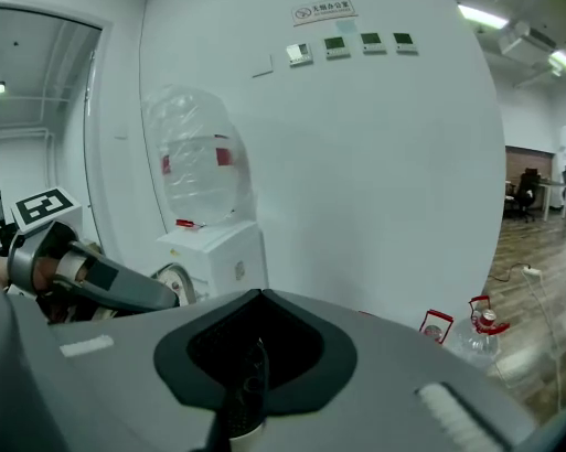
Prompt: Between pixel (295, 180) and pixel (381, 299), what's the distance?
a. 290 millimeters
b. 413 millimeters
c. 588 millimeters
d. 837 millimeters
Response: c. 588 millimeters

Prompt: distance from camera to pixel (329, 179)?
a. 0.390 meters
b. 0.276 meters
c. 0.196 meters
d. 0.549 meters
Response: d. 0.549 meters

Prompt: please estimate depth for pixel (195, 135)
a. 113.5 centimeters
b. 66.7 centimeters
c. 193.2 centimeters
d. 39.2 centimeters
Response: d. 39.2 centimeters

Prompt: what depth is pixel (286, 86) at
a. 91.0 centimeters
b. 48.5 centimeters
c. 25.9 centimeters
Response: b. 48.5 centimeters

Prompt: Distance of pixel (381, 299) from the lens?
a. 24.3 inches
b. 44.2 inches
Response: a. 24.3 inches

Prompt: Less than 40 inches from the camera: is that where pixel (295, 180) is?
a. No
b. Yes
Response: b. Yes

